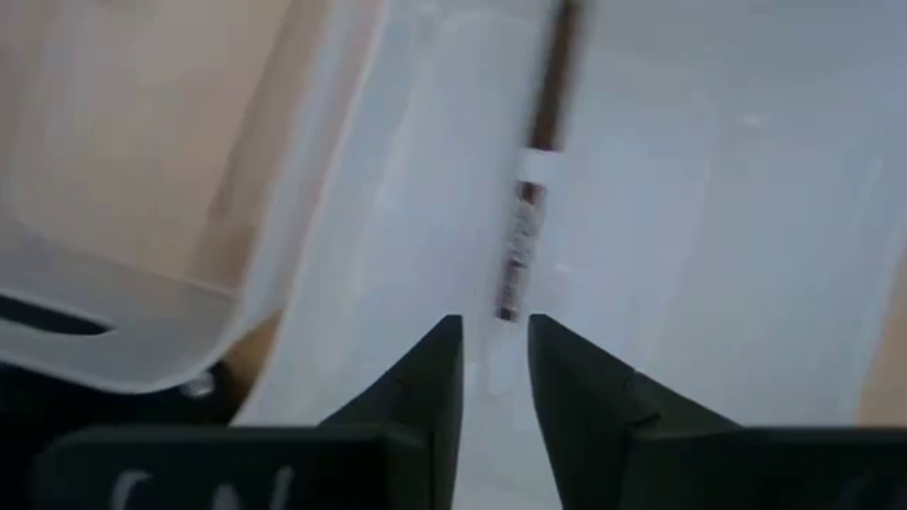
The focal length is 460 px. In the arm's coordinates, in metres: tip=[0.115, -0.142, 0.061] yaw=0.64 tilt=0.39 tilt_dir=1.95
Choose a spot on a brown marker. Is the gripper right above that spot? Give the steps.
Brown marker: at (527, 213)
Going straight down, the gripper lands at: (463, 311)
Error right in the picture ≈ 0.026 m
Error up in the picture ≈ 0.039 m
Picture right, in the arm's axes = (cos(yaw), sin(yaw)) = (cos(0.64), sin(0.64)) = (0.802, 0.597)
Picture up, in the arm's axes = (-sin(yaw), cos(yaw)) = (-0.597, 0.802)
Move = error right × picture right + error up × picture up = 0.026 × (0.802, 0.597) + 0.039 × (-0.597, 0.802) = (-0.002, 0.047) m
New position = tip + move = (0.115, -0.142) + (-0.002, 0.047) = (0.113, -0.095) m
Length of the move = √((-0.002)² + 0.047²) = 0.047 m
Lined up (within 0.02 m)? 0.047 ≥ 0.02, so no
